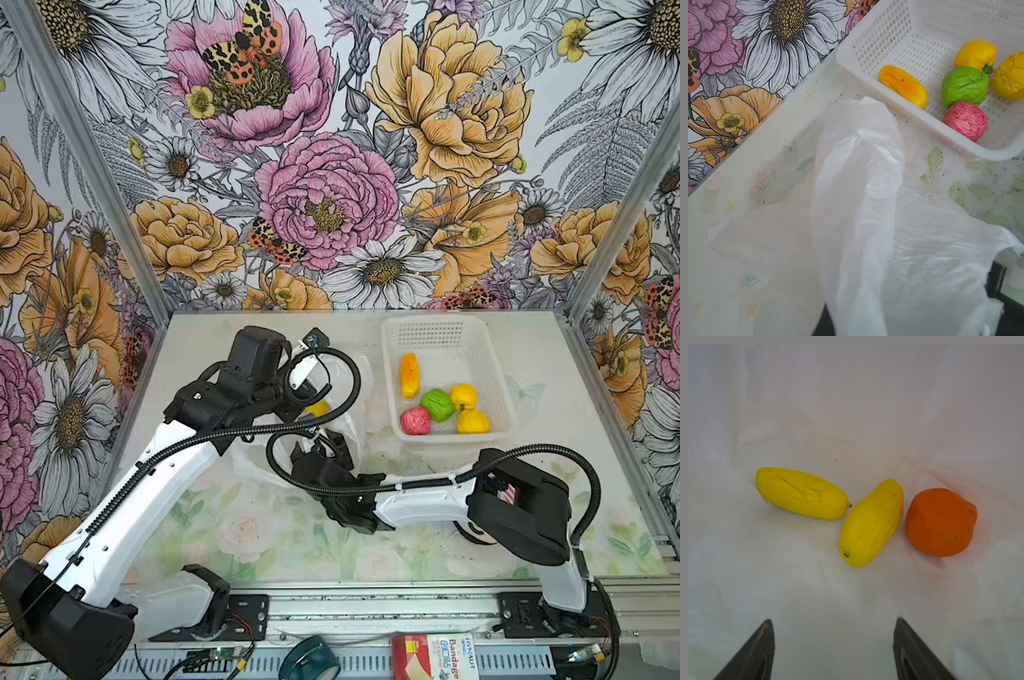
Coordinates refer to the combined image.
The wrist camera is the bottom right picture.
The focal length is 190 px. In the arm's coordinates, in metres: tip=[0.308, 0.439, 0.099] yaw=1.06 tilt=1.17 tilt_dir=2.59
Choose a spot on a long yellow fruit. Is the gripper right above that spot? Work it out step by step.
Long yellow fruit: pixel (801, 494)
Where the gripper would land: (823, 657)
Gap right in the image ~ -0.031 m
Gap up in the image ~ 0.144 m
Image right, in the arm's axes = (cos(yaw), sin(yaw)) = (cos(1.06), sin(1.06)) = (0.489, 0.872)
Image up, in the arm's axes = (-sin(yaw), cos(yaw)) = (-0.872, 0.489)
Move = gap right * image right + gap up * image up = -0.031 * (0.489, 0.872) + 0.144 * (-0.872, 0.489) = (-0.141, 0.043) m
Goal = tip + move = (0.308, 0.439) + (-0.141, 0.043) = (0.167, 0.482) m
Length of the move = sqrt((-0.141)**2 + 0.043**2) = 0.147 m
Lined up (within 0.02 m)? 0.147 >= 0.02, so no
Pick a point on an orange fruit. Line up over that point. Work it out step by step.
Orange fruit: pixel (940, 522)
Where the gripper would land: (823, 657)
Gap right in the image ~ 0.124 m
Gap up in the image ~ 0.111 m
Image right, in the arm's axes = (cos(yaw), sin(yaw)) = (cos(1.06), sin(1.06)) = (0.489, 0.872)
Image up, in the arm's axes = (-sin(yaw), cos(yaw)) = (-0.872, 0.489)
Move = gap right * image right + gap up * image up = 0.124 * (0.489, 0.872) + 0.111 * (-0.872, 0.489) = (-0.036, 0.162) m
Goal = tip + move = (0.308, 0.439) + (-0.036, 0.162) = (0.272, 0.601) m
Length of the move = sqrt((-0.036)**2 + 0.162**2) = 0.166 m
Lined up already (within 0.02 m)? 0.166 >= 0.02, so no
